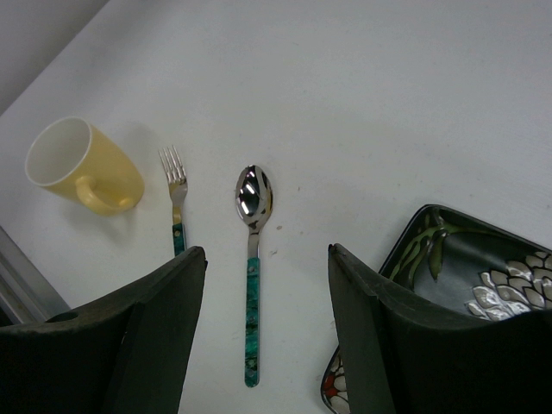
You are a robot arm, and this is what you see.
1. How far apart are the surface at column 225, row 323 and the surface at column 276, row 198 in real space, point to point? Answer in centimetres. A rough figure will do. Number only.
14
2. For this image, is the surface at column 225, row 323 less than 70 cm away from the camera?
yes
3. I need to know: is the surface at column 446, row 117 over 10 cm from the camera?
yes
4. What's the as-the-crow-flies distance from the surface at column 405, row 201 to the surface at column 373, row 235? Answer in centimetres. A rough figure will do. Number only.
5
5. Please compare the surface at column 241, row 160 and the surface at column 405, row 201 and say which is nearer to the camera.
surface at column 405, row 201
